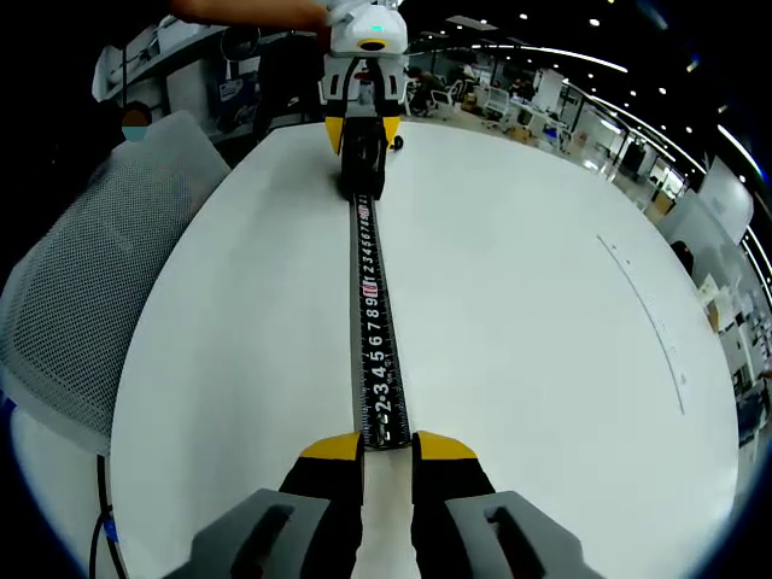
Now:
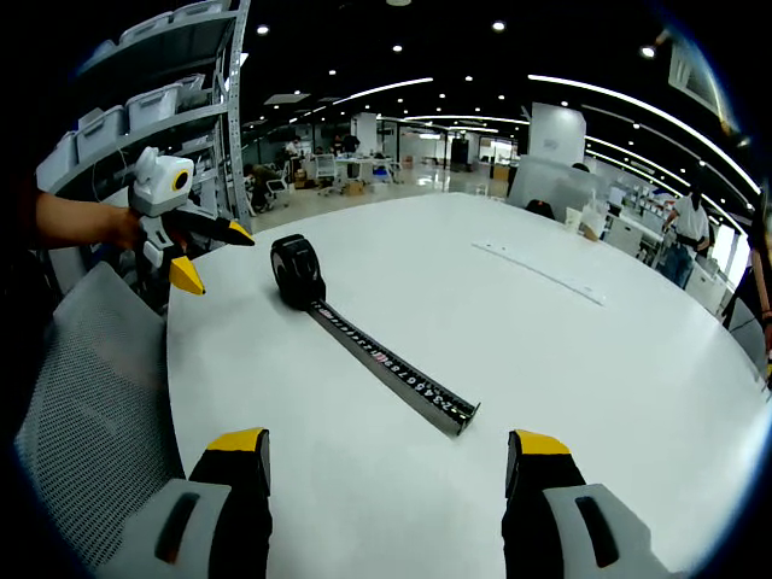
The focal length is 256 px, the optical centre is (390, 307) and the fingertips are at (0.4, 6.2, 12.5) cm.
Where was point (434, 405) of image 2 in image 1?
[370, 393]
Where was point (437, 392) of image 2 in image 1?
[389, 379]
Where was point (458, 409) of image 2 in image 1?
[391, 424]
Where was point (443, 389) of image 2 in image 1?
[398, 380]
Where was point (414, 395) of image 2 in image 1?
[364, 360]
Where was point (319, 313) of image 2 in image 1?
[357, 208]
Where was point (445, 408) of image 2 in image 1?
[380, 407]
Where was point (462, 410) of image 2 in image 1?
[394, 428]
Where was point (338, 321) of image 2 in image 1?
[367, 225]
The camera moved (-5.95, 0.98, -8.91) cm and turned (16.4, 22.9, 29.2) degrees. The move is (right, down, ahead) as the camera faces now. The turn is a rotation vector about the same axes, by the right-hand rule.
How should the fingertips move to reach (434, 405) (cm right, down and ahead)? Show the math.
In image 1: (370, 393)
Lens distortion: small
With the camera's turn undone = (370, 393) rotated by (-16.4, -22.9, -29.2) degrees = (331, 524)
Shift in y = 524 - 405 = 119 px
Pixels from centre = 524 - 307 = 217 px
Depth = (focal length · move down - pixels from centre · move ahead) / shift = (256 · 0.98 - 217 · (-8.91)) / 119 = (250.88 - (-1933.47)) / 119 = 2184.35 / 119 = 18.4 cm
Right of the camera ≈ 3.4 cm
Down from the camera ≈ 7.5 cm
Offset = (right, down, depth) - fingertips = (3.4, 7.5, 18.4) - (0.4, 6.2, 12.5) = (3.0, 1.3, 5.9) cm
Would closing now pinch that exact spot? no
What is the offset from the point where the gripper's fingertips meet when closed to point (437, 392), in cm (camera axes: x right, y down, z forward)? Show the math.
In image 1: (389, 379)
Lens distortion: small
With the camera's turn undone = (389, 379) rotated by (-16.4, -22.9, -29.2) degrees = (343, 490)
Shift in y = 490 - 392 = 98 px
Pixels from centre = 490 - 307 = 183 px
Depth = (focal length · move down - pixels from centre · move ahead) / shift = (256 · 0.98 - 183 · (-8.91)) / 98 = (250.88 - (-1630.53)) / 98 = 1881.41 / 98 = 19.2 cm
Right of the camera ≈ 3.7 cm
Down from the camera ≈ 6.8 cm
Offset = (right, down, depth) - fingertips = (3.7, 6.8, 19.2) - (0.4, 6.2, 12.5) = (3.3, 0.6, 6.7) cm
Would closing now pinch that exact spot? no
